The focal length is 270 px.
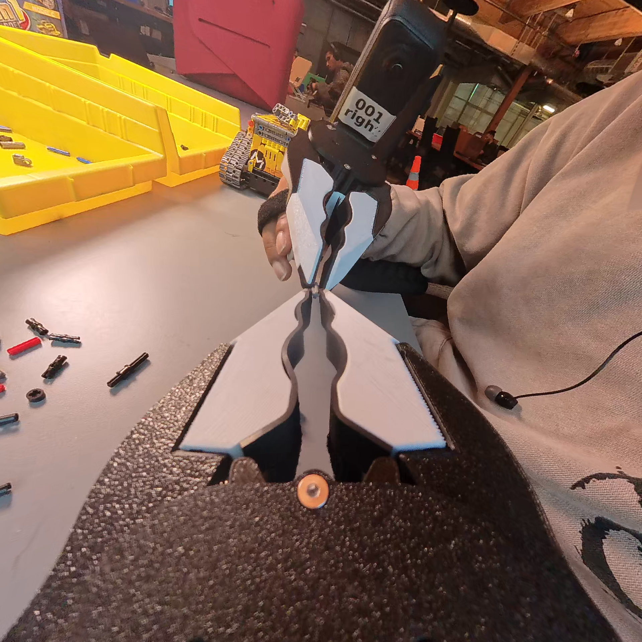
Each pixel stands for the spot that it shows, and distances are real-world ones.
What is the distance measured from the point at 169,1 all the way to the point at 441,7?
147.84 inches

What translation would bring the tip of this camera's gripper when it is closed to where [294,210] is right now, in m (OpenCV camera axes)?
(-0.017, -0.056, 0.019)

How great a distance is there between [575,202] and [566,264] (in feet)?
0.20

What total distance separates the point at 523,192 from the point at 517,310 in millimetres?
158

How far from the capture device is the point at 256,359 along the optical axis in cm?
9.0

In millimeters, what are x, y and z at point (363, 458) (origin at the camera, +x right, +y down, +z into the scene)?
(11, 37, 72)

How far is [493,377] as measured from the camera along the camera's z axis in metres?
0.23

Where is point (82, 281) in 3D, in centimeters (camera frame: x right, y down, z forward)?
(-20.6, -3.4, 23.3)

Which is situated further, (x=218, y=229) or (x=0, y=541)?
(x=218, y=229)

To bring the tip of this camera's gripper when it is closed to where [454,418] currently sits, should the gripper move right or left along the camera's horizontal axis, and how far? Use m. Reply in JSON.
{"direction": "right", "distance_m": 0.035}

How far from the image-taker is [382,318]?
0.34 metres

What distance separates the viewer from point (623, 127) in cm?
20.8

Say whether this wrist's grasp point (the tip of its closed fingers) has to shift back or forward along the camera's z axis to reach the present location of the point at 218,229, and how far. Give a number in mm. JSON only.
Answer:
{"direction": "forward", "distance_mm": 215}

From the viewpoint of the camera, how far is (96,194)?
286 mm

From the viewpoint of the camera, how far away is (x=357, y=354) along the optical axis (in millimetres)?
92

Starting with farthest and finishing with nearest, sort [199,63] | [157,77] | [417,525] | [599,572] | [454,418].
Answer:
[199,63] → [157,77] → [599,572] → [454,418] → [417,525]

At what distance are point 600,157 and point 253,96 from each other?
0.94m

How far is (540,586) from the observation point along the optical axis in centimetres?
4.1

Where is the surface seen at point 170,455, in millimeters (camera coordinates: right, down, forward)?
(-35, 31, 62)

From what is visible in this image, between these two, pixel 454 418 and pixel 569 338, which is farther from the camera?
pixel 569 338

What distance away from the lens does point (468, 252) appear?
0.35 m

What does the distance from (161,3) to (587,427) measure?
5159mm

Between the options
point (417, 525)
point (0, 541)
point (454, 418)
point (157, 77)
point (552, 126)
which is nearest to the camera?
point (417, 525)

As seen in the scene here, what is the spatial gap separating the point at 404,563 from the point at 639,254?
232 mm

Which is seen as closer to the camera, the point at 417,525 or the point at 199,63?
the point at 417,525

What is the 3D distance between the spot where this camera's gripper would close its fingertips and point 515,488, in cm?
11.5

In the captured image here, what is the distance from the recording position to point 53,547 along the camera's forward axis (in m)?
0.12
